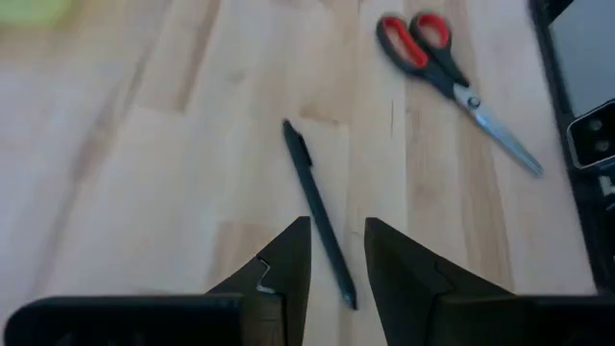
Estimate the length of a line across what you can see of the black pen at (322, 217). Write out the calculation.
Actual size ~ 14.4 cm
Endpoints: (287, 120), (355, 308)
Apparent size = sqrt((355 - 287)**2 + (308 - 120)**2) = 200 px
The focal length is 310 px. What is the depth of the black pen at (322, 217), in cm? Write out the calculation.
Depth = focal length * actual size / apparent size = 310 * 14.4 / 200 = 22.3 cm
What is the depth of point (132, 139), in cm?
22.9
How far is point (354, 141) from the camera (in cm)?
24.8
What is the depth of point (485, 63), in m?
0.29
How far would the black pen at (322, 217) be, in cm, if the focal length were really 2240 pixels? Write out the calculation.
Depth = focal length * actual size / apparent size = 2240 * 14.4 / 200 = 161.3 cm
